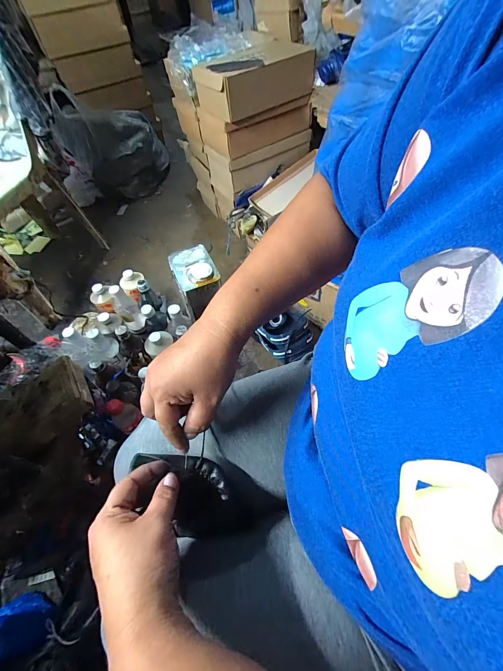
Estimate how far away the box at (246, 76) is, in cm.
89.3
